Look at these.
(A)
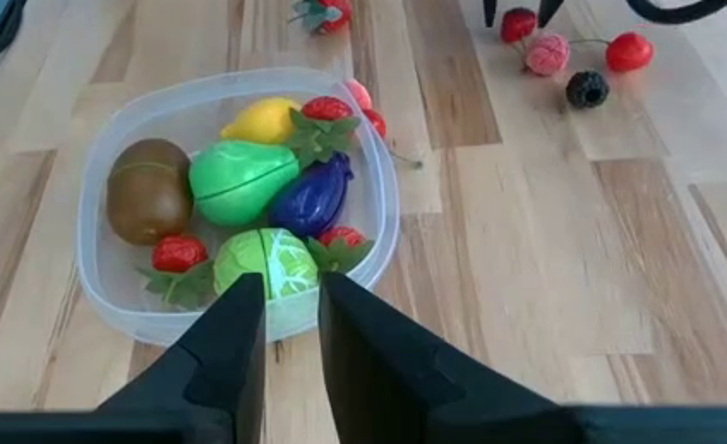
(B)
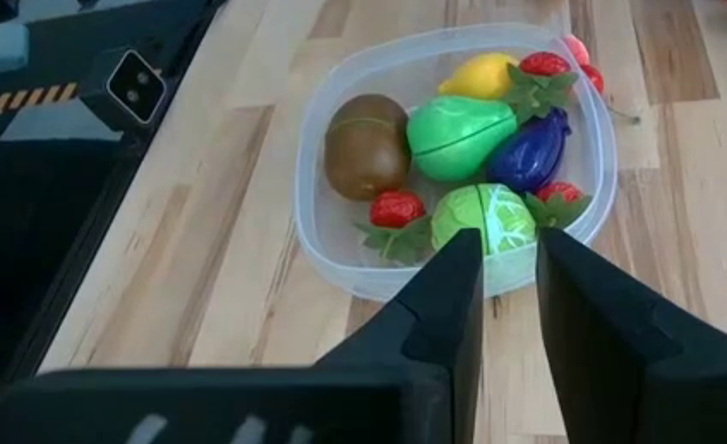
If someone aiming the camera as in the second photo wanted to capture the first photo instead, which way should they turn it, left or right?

Right.

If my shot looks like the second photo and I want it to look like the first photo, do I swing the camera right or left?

Right.

